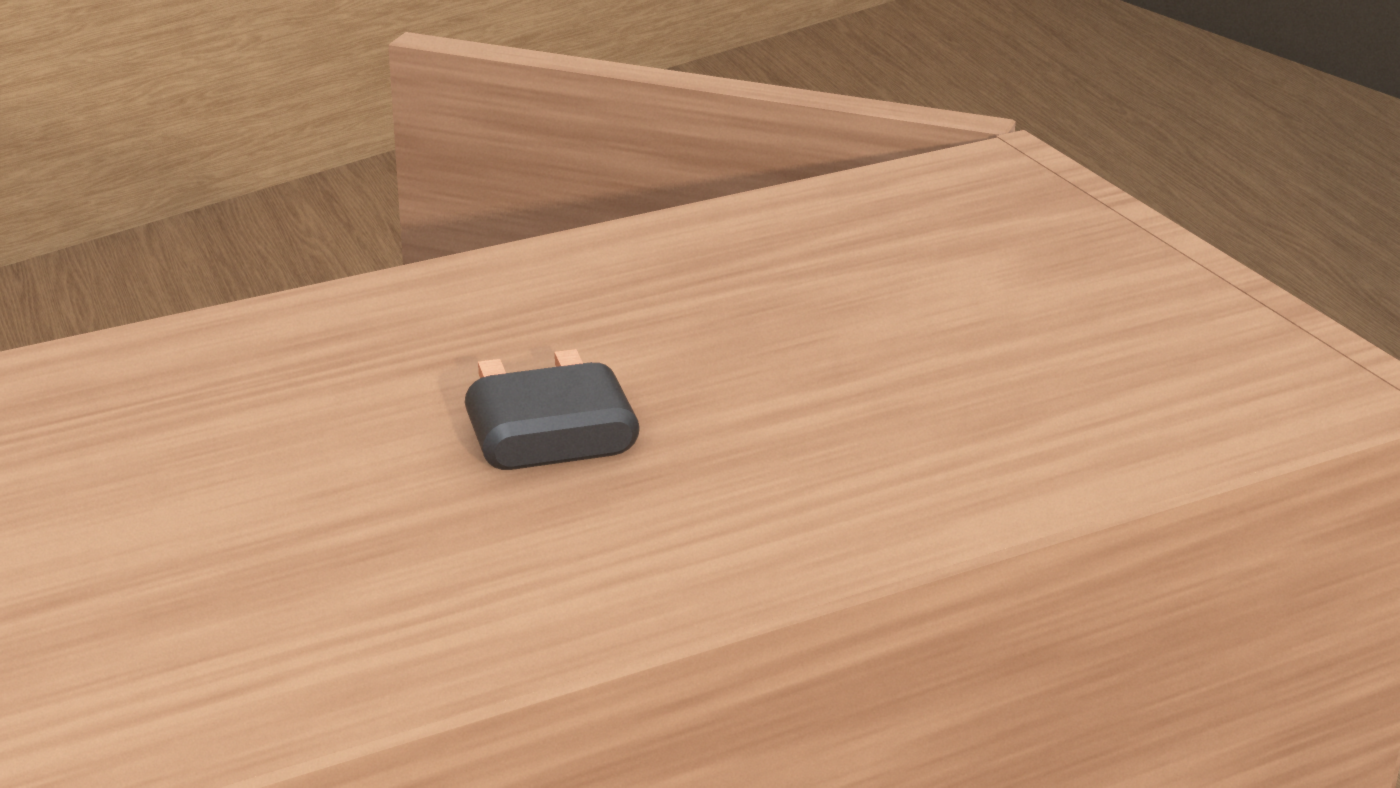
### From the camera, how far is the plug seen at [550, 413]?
59.6cm

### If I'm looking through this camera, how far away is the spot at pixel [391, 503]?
58.4cm

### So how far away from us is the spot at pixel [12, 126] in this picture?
351.8cm

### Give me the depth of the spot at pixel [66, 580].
55.3cm

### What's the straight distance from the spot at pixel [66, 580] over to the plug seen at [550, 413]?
13.0cm

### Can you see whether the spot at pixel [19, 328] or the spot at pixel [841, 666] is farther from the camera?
The spot at pixel [19, 328]

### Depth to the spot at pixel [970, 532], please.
57.4cm

